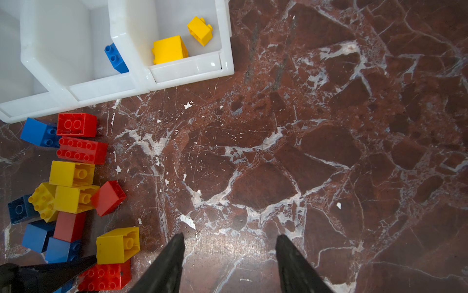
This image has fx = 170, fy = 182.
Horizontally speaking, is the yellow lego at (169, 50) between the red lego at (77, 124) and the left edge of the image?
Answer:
no
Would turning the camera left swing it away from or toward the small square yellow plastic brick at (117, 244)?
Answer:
toward
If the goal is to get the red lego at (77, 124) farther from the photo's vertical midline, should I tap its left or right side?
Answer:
right
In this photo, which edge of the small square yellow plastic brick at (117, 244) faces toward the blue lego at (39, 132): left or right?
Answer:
left
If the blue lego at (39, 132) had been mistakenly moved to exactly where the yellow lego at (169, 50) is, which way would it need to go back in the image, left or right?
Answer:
left
